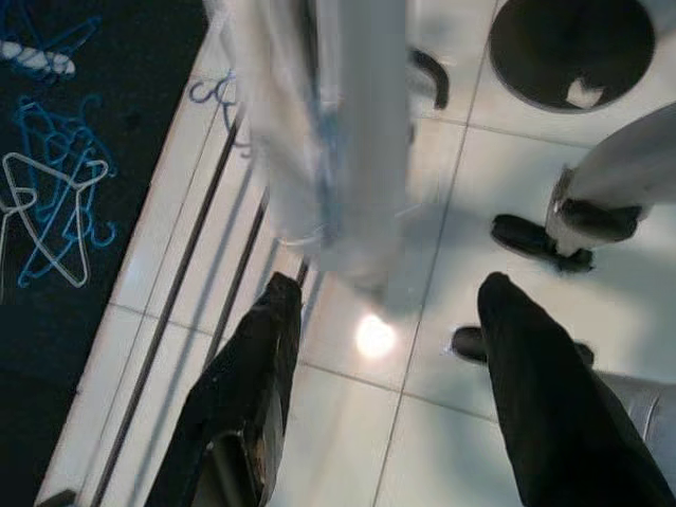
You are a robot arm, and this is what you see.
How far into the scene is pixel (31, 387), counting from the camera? Maybe 87.1 cm.
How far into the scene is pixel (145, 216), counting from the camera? Maybe 93.4 cm.
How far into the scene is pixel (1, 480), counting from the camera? Maybe 83.8 cm.
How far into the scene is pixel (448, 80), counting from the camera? Maybe 88.0 cm.
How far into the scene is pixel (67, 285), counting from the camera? Maybe 91.2 cm.
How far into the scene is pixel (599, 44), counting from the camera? Maybe 91.7 cm.
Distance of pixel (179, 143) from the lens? Roughly 96.5 cm from the viewpoint.
